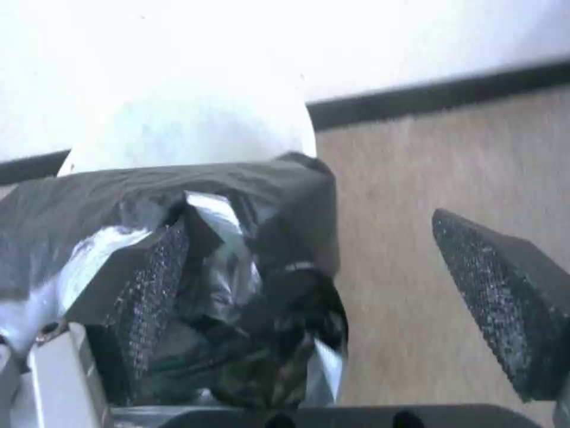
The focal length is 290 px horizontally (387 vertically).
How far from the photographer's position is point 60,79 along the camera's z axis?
548 millimetres

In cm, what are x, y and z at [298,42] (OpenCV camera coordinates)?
(2.2, -23.3, 52.5)

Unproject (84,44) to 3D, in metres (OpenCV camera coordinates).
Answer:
(-0.356, -0.222, 0.503)

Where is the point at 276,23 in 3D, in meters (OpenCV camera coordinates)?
(-0.016, -0.247, 0.499)

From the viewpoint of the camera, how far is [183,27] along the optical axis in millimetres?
493

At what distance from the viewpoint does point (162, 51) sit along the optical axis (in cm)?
52.1

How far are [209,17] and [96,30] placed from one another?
19.5 centimetres

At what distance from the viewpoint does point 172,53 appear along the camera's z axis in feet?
1.721

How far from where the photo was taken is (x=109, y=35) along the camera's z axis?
496mm

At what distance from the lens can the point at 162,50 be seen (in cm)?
52.1

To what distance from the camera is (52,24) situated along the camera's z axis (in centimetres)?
47.7

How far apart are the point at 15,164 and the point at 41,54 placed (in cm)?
30.7

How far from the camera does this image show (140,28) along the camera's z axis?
490mm

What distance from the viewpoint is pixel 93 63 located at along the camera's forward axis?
1.735 feet
